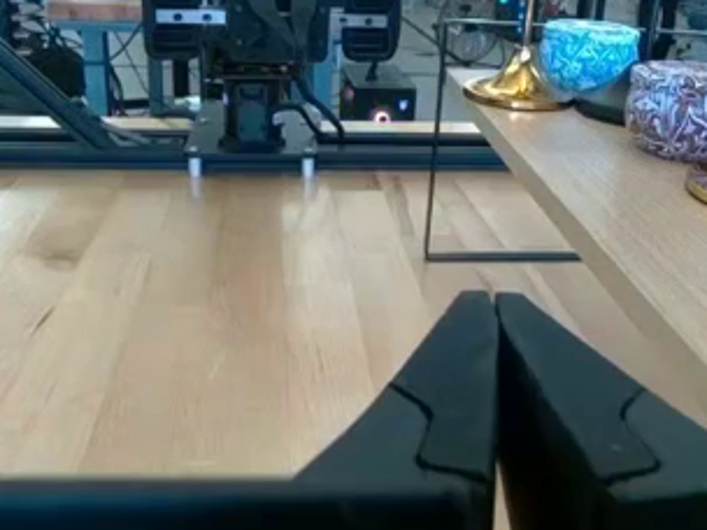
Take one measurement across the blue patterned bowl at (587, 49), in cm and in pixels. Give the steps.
Actual size ≈ 5.7 cm
Opposite edges: (540, 55), (636, 55)
Size in pixels = 636 − 540 = 96 px
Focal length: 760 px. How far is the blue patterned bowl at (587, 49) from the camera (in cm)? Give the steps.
Distance = focal length × actual size ÷ size in pixels = 760 × 5.7 ÷ 96 = 45.1 cm
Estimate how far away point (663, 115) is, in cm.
33.8
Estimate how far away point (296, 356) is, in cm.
43.9
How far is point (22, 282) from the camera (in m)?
0.498
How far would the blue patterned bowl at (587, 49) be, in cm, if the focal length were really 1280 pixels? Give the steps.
Distance = focal length × actual size ÷ size in pixels = 1280 × 5.7 ÷ 96 = 76.0 cm
